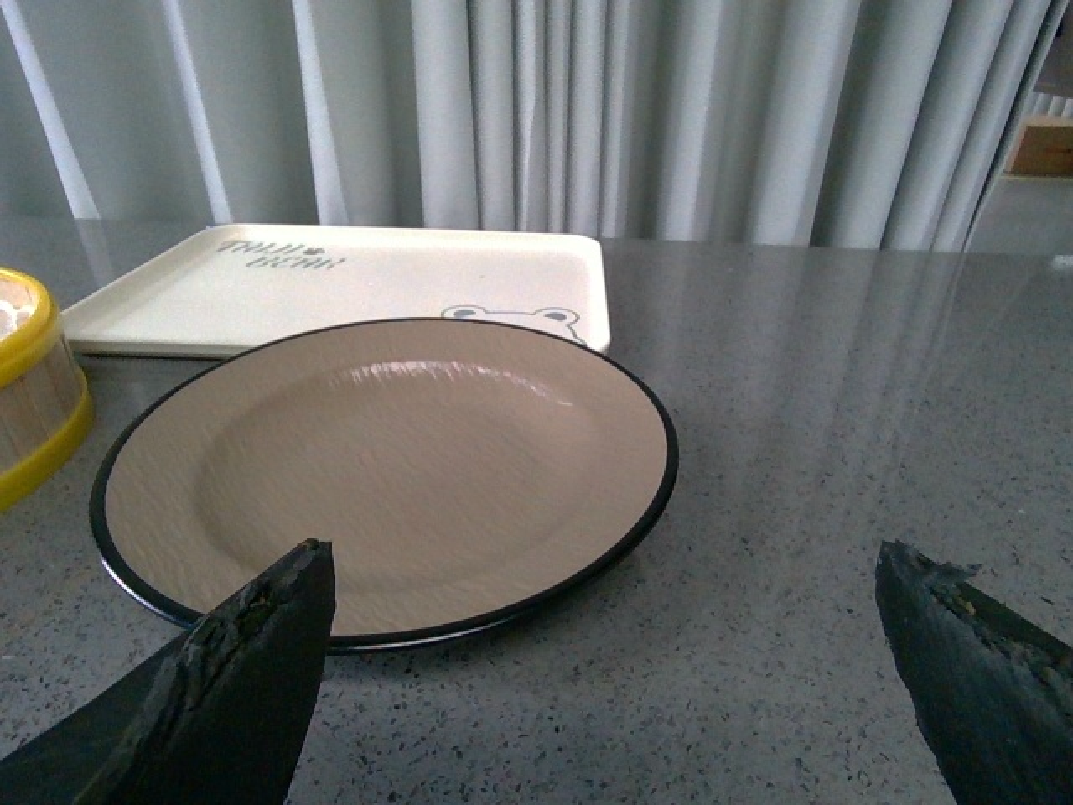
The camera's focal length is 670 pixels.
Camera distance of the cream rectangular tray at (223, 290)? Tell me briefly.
Estimated at 21.4 inches.
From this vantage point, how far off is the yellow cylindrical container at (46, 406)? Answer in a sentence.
It's 12.7 inches away.
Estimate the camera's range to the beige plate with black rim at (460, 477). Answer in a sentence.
The beige plate with black rim at (460, 477) sits about 11.8 inches away.
